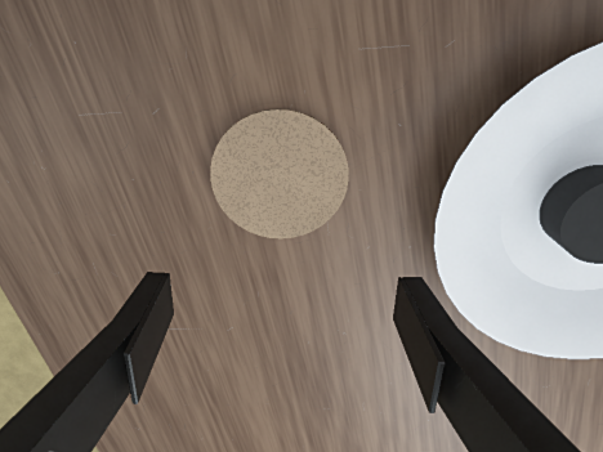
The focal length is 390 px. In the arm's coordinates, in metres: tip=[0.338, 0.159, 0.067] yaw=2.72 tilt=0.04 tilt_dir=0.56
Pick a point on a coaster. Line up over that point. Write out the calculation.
Coaster: pixel (278, 173)
Going straight down, the gripper lands at: (288, 177)
Gap right in the picture ≈ -0.006 m
Gap up in the picture ≈ 0.003 m
Picture right, in the arm's axes = (cos(yaw), sin(yaw)) = (cos(2.72), sin(2.72)) = (-0.912, 0.409)
Picture up, in the arm's axes = (-sin(yaw), cos(yaw)) = (-0.409, -0.912)
Move = gap right × picture right + gap up × picture up = -0.006 × (-0.912, 0.409) + 0.003 × (-0.409, -0.912) = (0.004, -0.005) m
Target = tip + move = (0.338, 0.159) + (0.004, -0.005) = (0.342, 0.154) m
Length of the move = √(0.004² + (-0.005)²) = 0.006 m
Lined up to begin with (within 0.02 m)? 0.006 < 0.02, so yes
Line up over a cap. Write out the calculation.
Cap: pixel (602, 214)
Going straight down, the gripper lands at: (288, 177)
Gap right in the picture ≈ 0.180 m
Gap up in the picture ≈ -0.011 m
Picture right, in the arm's axes = (cos(yaw), sin(yaw)) = (cos(2.72), sin(2.72)) = (-0.912, 0.409)
Picture up, in the arm's axes = (-sin(yaw), cos(yaw)) = (-0.409, -0.912)
Move = gap right × picture right + gap up × picture up = 0.180 × (-0.912, 0.409) + (-0.011) × (-0.409, -0.912) = (-0.160, 0.084) m
Target = tip + move = (0.338, 0.159) + (-0.160, 0.084) = (0.178, 0.243) m
Length of the move = √((-0.160)² + 0.084²) = 0.181 m
Lined up to begin with (within 0.02 m)? 0.181 ≥ 0.02, so no
